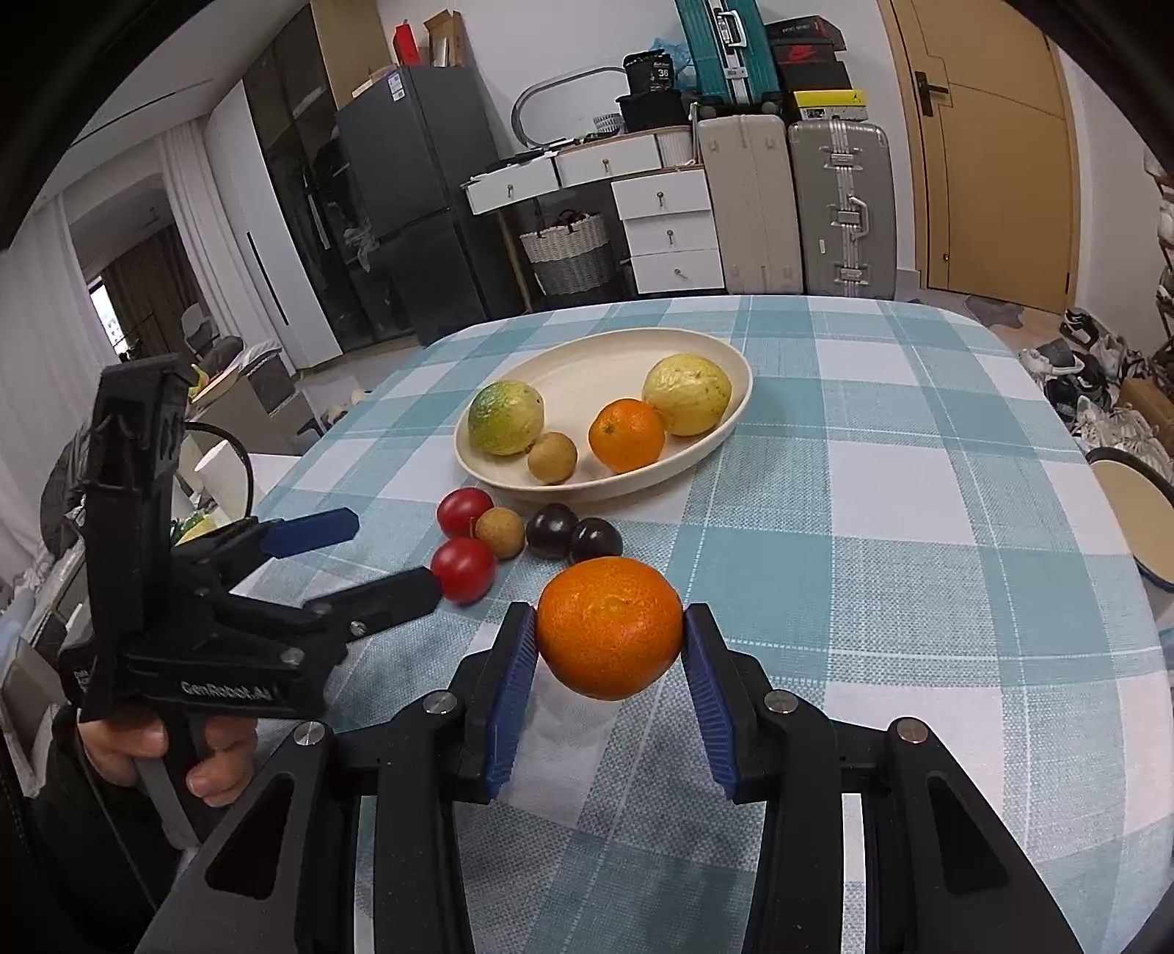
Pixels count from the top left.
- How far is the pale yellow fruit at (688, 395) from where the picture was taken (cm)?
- 22.5 cm.
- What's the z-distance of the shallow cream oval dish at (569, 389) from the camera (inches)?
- 13.2 in.
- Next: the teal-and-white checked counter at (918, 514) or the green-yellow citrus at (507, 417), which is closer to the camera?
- The teal-and-white checked counter.
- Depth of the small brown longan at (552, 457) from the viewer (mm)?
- 242 mm.
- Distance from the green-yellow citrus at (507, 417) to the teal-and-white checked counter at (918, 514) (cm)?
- 23.1 cm.
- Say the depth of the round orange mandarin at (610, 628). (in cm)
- 10.6 cm.
